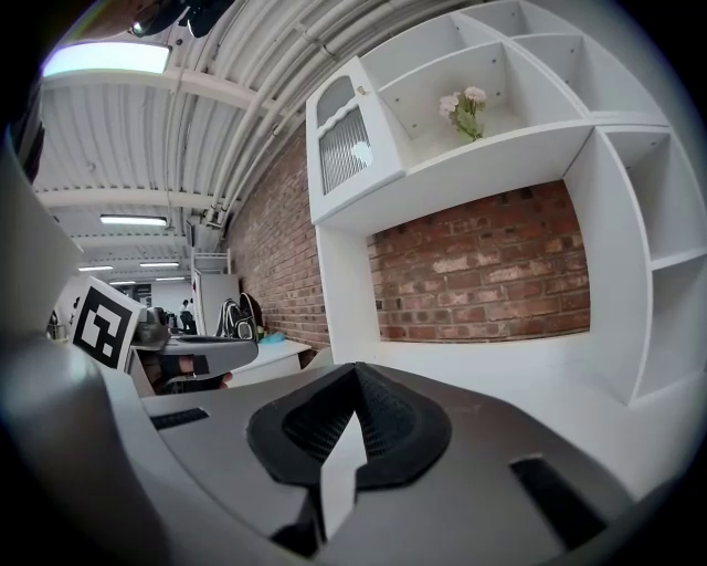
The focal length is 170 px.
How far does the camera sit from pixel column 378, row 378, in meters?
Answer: about 0.085 m
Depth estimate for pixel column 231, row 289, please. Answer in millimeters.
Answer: about 1930 mm
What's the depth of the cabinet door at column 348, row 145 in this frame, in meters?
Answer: about 0.379 m
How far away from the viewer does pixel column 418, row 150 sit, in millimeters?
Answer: about 490 mm
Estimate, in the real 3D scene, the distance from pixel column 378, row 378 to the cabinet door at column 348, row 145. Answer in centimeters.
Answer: about 51.4 cm
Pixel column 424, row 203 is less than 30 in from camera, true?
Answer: yes
